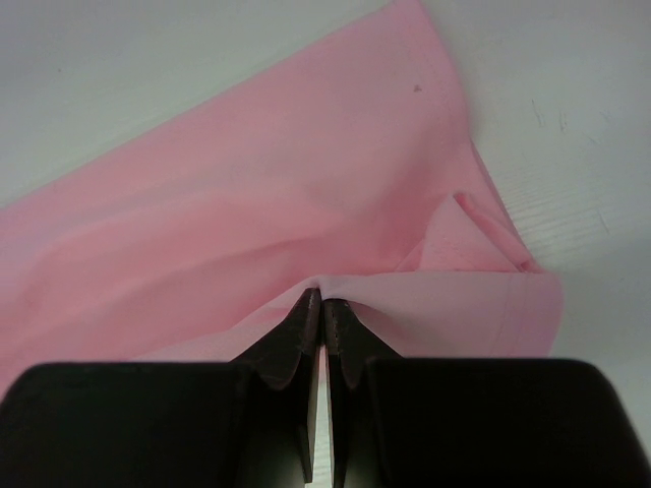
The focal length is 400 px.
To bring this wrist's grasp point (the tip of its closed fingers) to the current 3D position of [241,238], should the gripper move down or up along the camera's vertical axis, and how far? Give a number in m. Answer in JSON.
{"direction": "up", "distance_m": 0.023}

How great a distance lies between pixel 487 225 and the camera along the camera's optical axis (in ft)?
0.676

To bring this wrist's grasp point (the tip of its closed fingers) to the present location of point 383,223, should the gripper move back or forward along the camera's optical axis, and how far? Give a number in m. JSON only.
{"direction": "forward", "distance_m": 0.065}

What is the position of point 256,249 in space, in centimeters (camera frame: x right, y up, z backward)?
(-3.6, -0.4, -22.3)

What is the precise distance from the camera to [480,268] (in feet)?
0.673

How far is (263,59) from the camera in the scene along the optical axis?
0.222m

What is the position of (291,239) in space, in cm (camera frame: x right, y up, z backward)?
(-1.7, 0.2, -22.0)

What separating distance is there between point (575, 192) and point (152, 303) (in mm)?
238

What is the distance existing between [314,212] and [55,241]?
16.2 cm

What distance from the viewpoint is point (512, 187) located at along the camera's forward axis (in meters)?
0.203

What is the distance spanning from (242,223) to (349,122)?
8.1cm

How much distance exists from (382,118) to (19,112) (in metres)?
0.223

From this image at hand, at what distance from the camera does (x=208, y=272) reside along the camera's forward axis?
0.229m

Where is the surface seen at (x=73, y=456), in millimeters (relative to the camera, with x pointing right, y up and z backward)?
(-19, -16, -30)

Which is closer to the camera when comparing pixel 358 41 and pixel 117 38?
pixel 358 41

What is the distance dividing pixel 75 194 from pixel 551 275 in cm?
27.2

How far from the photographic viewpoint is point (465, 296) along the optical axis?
0.203 meters

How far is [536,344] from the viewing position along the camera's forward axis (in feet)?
0.668

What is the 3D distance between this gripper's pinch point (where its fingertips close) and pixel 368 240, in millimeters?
74

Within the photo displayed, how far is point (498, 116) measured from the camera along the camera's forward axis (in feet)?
0.667

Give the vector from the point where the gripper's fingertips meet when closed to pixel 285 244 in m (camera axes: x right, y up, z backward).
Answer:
(-0.020, 0.020, -0.071)

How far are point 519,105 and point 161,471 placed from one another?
0.223 meters

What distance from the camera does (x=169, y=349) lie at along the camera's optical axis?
0.233m

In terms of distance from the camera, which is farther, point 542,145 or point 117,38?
point 117,38

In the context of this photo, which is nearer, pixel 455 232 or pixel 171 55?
pixel 455 232
